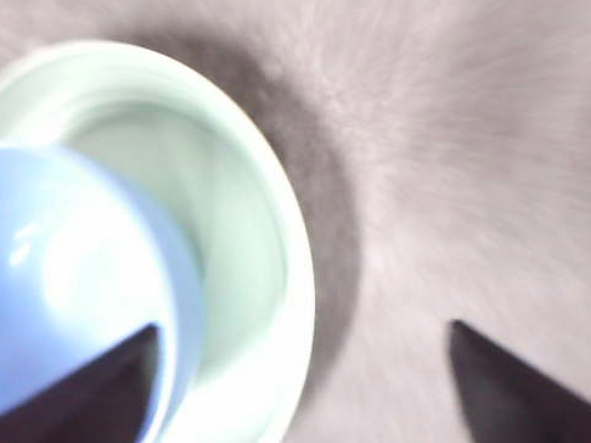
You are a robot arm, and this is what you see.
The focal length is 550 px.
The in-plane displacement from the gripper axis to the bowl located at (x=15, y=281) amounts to 5 inches to the left and 2 inches down.
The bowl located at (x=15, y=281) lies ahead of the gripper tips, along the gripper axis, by 4 inches.
